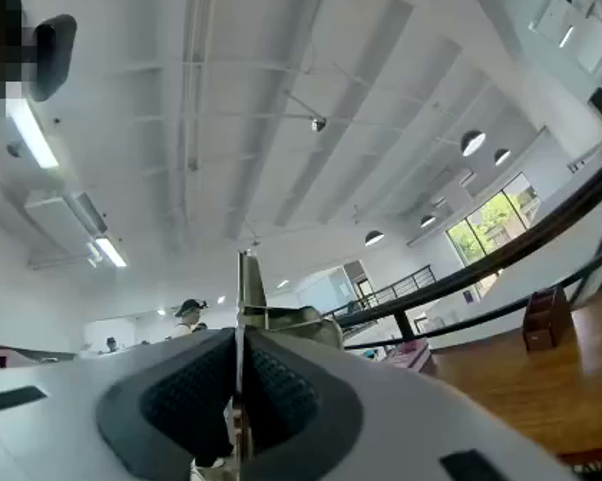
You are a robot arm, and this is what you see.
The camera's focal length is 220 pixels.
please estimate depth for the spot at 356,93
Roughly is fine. 3.2 m.
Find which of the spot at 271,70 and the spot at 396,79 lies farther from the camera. The spot at 396,79.
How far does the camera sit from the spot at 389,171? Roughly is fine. 5.5 m.
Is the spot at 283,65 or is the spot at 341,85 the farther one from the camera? The spot at 341,85.
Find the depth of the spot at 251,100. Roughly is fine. 2.4 m.
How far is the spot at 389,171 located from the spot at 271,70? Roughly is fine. 4.2 m.
